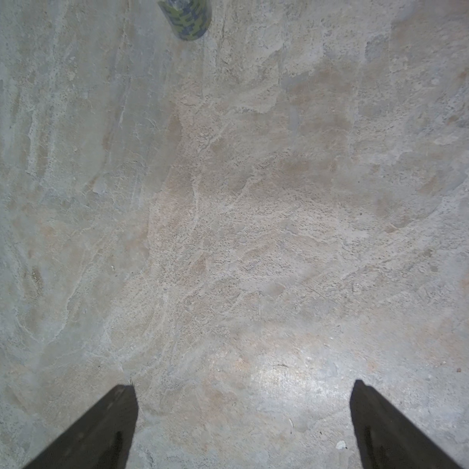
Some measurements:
(1) how far is the small camouflage-patterned cylinder located at (189, 17) off the gripper centerline, left or right? Round it. Spell it out.
Solution: Five centimetres to the left
(2) How far must I push the gripper forward so the fingertips line up with the small camouflage-patterned cylinder located at (189, 17)? Round it. Spell it out.
Solution: Twenty-one centimetres
